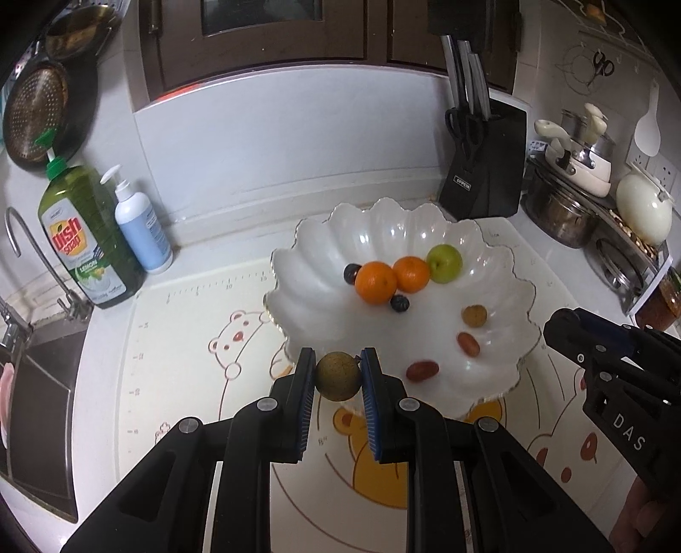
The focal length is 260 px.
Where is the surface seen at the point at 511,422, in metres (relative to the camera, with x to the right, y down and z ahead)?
(0.181, 0.139, 0.201)

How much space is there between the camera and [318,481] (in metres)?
0.181

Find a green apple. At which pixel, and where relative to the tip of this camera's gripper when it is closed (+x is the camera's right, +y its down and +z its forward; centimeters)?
[445, 263], offset (12.9, -6.5, 16.1)

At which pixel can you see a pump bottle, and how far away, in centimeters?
[142, 230], 28.9 centimeters

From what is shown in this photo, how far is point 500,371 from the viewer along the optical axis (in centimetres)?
19.6

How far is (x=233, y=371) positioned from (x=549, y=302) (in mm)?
443

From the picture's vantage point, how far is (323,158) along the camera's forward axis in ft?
1.264

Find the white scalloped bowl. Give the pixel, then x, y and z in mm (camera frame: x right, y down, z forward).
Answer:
(298,315), at (-39, 27, 261)

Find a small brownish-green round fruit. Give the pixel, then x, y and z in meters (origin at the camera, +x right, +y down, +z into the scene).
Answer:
[337, 375], at (0.000, 0.036, 0.104)

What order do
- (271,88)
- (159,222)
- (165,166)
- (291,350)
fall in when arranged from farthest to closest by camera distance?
(159,222)
(165,166)
(271,88)
(291,350)

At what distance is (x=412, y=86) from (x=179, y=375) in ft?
1.725

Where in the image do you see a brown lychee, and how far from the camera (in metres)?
(473, 317), 0.261 metres

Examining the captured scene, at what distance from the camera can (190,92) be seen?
23.7cm

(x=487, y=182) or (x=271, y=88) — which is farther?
(x=487, y=182)

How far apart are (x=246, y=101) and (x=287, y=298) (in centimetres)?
28.2

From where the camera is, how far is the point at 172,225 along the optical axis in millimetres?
364

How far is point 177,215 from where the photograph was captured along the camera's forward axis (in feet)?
1.199

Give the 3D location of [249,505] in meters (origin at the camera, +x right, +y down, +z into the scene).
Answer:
(-0.018, 0.045, 0.038)

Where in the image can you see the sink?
(38, 383)

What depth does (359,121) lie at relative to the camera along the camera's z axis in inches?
13.81

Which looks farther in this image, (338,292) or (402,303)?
(338,292)

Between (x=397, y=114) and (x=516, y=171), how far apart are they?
0.238 meters

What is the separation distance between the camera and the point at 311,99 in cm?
30.5
